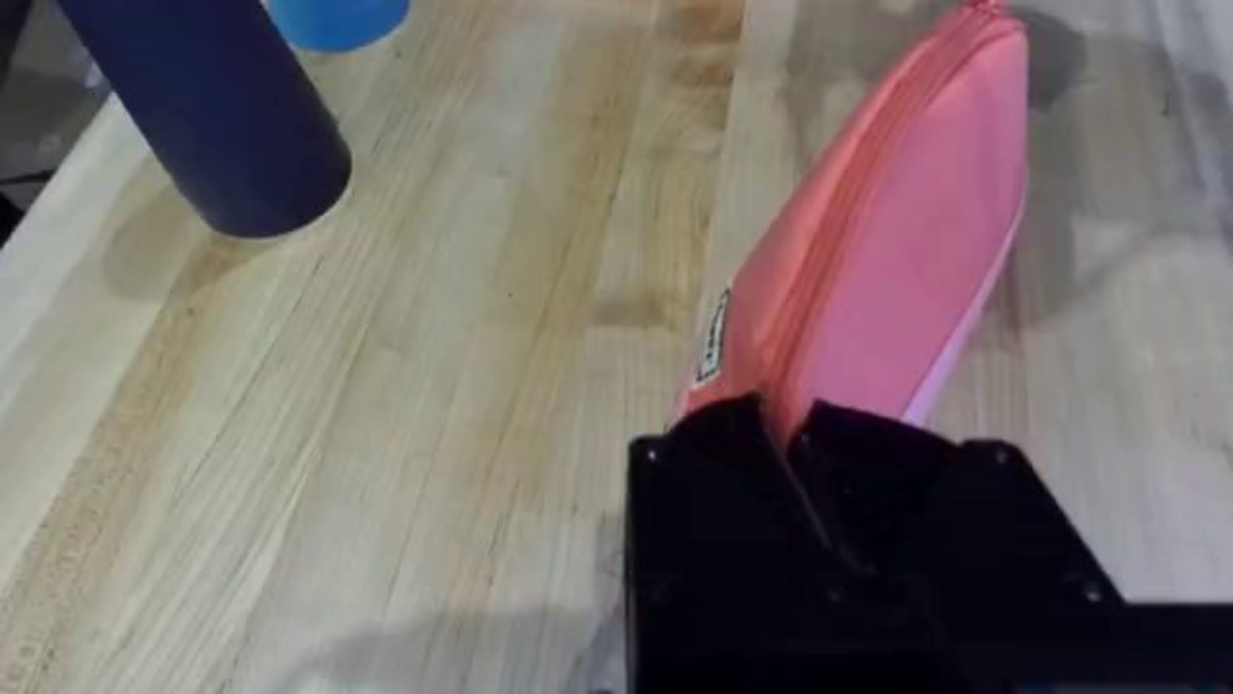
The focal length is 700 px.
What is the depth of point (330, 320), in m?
0.301
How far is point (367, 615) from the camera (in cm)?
24.7
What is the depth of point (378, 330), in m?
0.299
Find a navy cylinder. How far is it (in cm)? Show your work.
Position in the image: (207, 78)
Endpoints: (146, 136), (285, 46)
Size in the image = sqrt((285 - 146)**2 + (136 - 46)**2) = 166 px
True size ~ 6.5 cm
Depth = focal length * true size / size in the image = 700 * 6.5 / 166 = 27.4 cm
